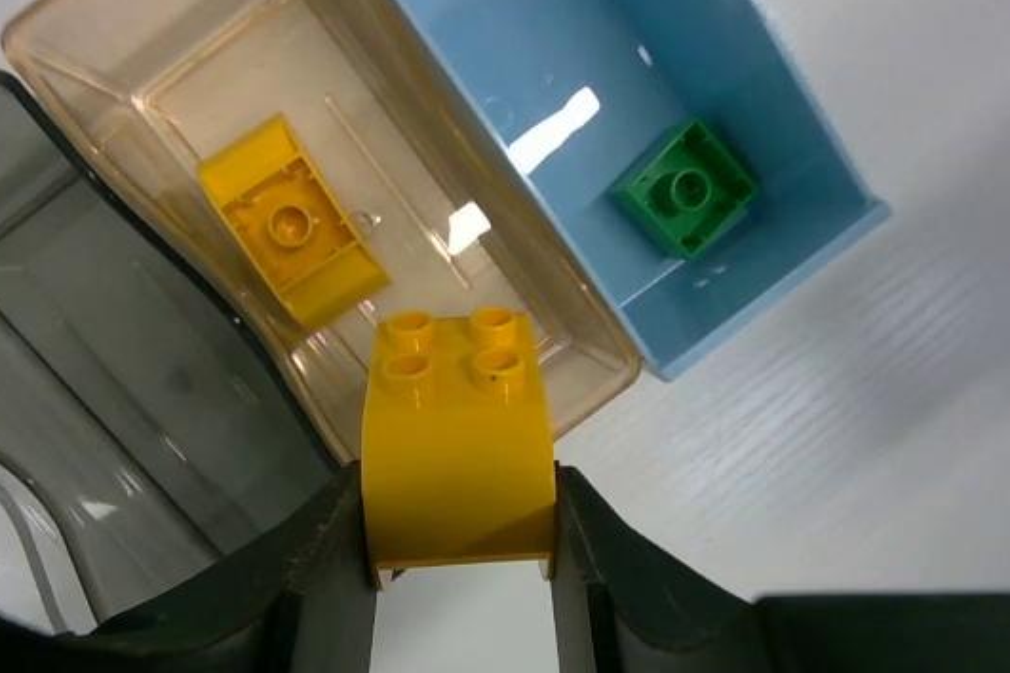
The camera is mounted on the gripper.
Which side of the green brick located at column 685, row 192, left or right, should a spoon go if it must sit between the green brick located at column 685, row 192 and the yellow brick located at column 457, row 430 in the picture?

left

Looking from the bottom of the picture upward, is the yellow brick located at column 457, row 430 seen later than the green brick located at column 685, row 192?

no

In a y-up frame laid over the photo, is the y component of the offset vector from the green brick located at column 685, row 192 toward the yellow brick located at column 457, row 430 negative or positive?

negative

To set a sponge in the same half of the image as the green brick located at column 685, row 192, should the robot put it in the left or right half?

right

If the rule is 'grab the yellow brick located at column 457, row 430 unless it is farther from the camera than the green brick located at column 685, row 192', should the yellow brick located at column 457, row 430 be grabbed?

yes

